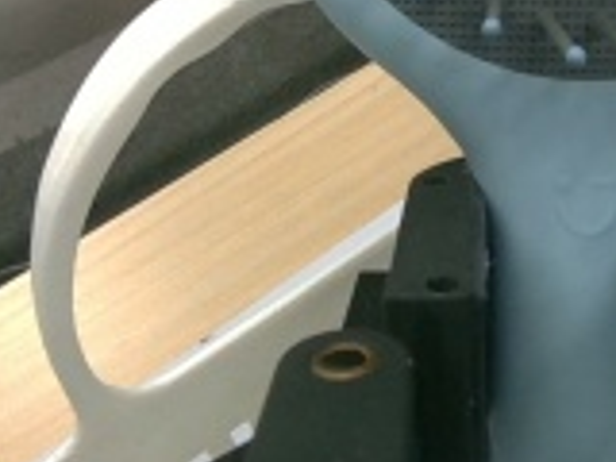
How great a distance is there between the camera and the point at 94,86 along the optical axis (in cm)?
11.0

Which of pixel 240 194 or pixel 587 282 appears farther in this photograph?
pixel 240 194

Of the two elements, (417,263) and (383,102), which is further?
(383,102)

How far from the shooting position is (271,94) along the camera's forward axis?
156.4 cm

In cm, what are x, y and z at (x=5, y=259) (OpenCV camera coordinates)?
(-44.3, 4.0, 140.8)

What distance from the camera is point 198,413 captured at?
0.529 feet

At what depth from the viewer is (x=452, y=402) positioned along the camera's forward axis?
0.079 m

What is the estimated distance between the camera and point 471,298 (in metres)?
0.076

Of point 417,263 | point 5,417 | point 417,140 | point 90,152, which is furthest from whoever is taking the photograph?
point 417,140

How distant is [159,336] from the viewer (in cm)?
32.1

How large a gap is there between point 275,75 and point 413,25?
154.3 centimetres

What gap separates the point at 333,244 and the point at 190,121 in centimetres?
125.4

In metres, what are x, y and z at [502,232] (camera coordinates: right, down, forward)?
(0.022, 0.000, 0.091)

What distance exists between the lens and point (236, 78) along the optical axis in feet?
5.290

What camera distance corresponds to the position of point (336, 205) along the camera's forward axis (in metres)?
0.351

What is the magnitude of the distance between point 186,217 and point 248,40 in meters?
1.374

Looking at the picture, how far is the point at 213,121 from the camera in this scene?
154.3 centimetres

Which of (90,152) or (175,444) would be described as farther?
(175,444)

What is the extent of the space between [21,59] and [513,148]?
1849 mm

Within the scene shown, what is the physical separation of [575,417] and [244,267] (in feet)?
0.832

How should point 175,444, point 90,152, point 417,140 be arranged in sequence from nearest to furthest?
point 90,152
point 175,444
point 417,140

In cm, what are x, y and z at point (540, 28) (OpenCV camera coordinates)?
(2.4, -2.1, 8.3)

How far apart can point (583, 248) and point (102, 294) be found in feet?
0.905
